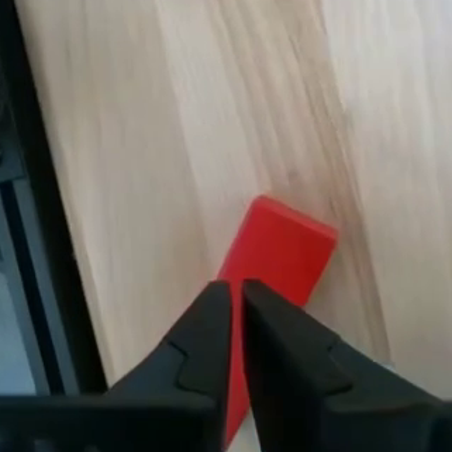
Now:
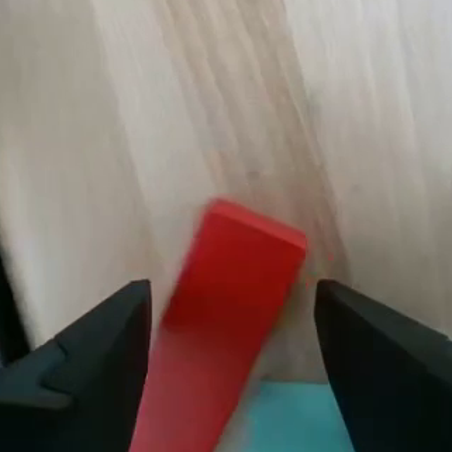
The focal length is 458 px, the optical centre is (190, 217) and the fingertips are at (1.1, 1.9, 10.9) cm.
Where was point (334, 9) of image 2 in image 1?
[369, 40]
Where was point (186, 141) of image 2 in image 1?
[236, 143]
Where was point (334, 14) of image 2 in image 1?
[369, 45]
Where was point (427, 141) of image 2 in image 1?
[443, 154]
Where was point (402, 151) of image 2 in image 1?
[421, 162]
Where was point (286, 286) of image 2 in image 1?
[317, 273]
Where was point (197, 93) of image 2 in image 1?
[247, 102]
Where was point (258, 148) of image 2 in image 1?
[298, 153]
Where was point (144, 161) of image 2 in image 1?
[199, 159]
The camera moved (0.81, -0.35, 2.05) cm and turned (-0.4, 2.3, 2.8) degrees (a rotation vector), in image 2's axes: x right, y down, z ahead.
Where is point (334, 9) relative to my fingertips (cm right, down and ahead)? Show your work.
In image 1: (369, 40)
Lens distortion: small
Without the rotation = (369, 40) rotated by (0.4, -2.3, -2.8) degrees = (340, 31)
Disparity in y = 31 − 9 = 22 px
Pixels from centre = 31 − 217 = -186 px
Depth = (focal length × move down − pixels from centre × move ahead) / disparity = (458 × (-0.35) − (-186) × 2.05) / 22 = (-160.3 − (-381.3)) / 22 = 221 / 22 = 10.0 cm
Right of the camera = (x − centre x) × depth / focal length = (334 − 190) × 10.0 / 458 = 3.1 cm
Down from the camera = (y − centre y) × depth / focal length = (9 − 217) × 10.0 / 458 = -4.5 cm
Offset = (right, down, depth) − fingertips = (3.1, -4.5, 10.0) − (1.1, 1.9, 10.9) = (2.0, -6.4, -0.9) cm
Between the fingers? no
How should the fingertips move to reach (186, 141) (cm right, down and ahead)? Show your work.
In image 1: (236, 143)
Lens distortion: small
Without the rotation = (236, 143) rotated by (0.4, -2.3, -2.8) degrees = (214, 138)
Disparity in x = 214 − 186 = 28 px
Pixels from centre = 214 − 190 = 24 px
Depth = (focal length × move right − pixels from centre × move ahead) / disparity = (458 × 0.81 − 24 × 2.05) / 28 = (370.98 − 49.2) / 28 = 321.78 / 28 = 11.5 cm
Right of the camera = (x − centre x) × depth / focal length = (186 − 190) × 11.5 / 458 = -0.1 cm
Down from the camera = (y − centre y) × depth / focal length = (141 − 217) × 11.5 / 458 = -1.9 cm
Offset = (right, down, depth) − fingertips = (-0.1, -1.9, 11.5) − (1.1, 1.9, 10.9) = (-1.2, -3.8, 0.6) cm
Between the fingers? no
